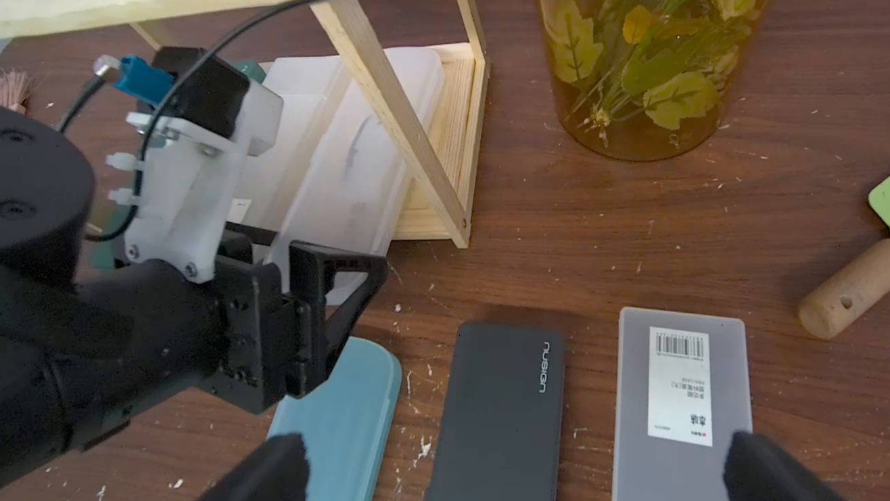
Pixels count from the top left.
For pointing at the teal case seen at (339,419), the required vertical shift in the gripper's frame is down.
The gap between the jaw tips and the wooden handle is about 273 millimeters.
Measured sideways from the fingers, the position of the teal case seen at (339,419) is 101 millimeters to the left.
